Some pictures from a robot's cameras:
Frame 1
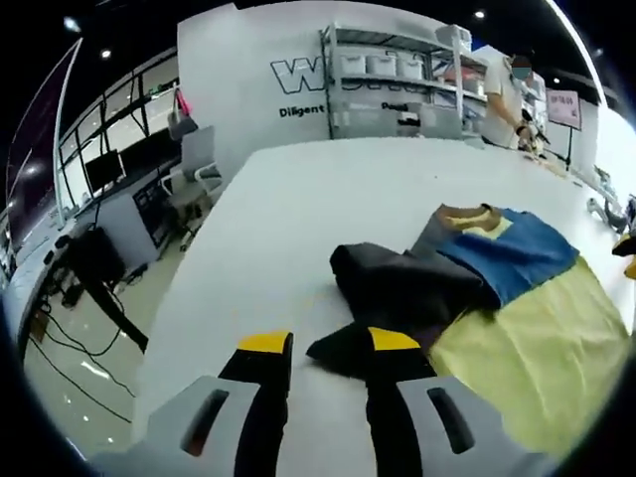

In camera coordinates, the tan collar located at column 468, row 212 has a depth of 0.263 metres.
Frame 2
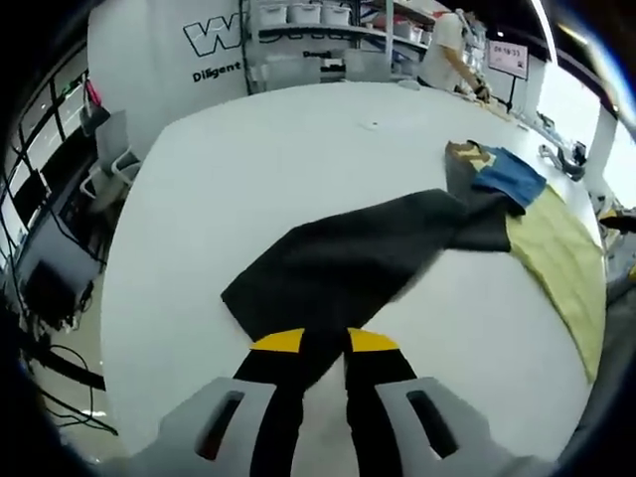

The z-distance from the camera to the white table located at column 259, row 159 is 0.272 metres.
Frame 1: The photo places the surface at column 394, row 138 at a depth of 0.881 metres.
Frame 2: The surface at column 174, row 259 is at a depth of 0.164 metres.
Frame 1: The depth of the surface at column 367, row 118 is 1.680 metres.
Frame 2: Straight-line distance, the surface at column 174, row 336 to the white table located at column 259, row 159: 0.242 metres.
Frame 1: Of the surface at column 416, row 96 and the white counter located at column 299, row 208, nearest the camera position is the white counter located at column 299, row 208.
